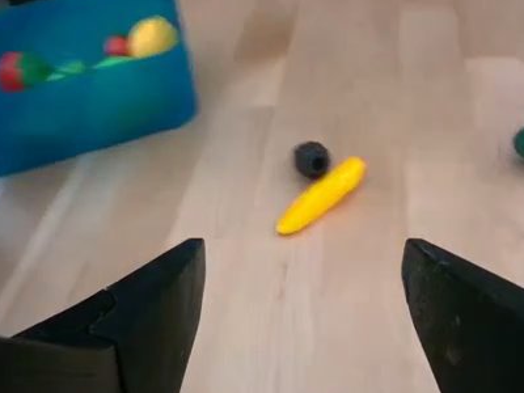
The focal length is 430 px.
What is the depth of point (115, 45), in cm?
34.8
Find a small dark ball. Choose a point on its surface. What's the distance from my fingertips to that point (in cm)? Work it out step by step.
Where the fingertips would meet: at (307, 260), depth ~ 11.0 cm
Small dark ball: at (312, 157), depth ~ 25.5 cm
Ahead = object depth - fingertip depth = 25.5 - 11.0 = 14.5 cm
Right of the fingertips ~ 1.6 cm
Down from the fingertips ~ -3.6 cm
Straight-line distance = sqrt(ahead**2 + right**2 + down**2) = sqrt(14.5**2 + 1.6**2 + (-3.6)**2) = 15.0 cm
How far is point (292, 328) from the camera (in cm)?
21.2
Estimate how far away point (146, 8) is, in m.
0.349
